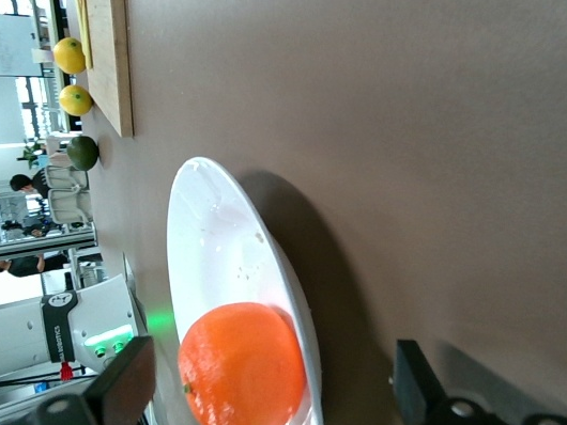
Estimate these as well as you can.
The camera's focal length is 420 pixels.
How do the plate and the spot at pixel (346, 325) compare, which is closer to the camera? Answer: That would be the spot at pixel (346, 325).
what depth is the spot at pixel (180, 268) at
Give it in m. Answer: 0.325 m or so.
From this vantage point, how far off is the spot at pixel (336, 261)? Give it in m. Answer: Estimated at 0.196 m.
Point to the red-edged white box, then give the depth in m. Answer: I don't see the red-edged white box anywhere in the frame.
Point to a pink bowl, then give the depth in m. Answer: I can't see the pink bowl here.
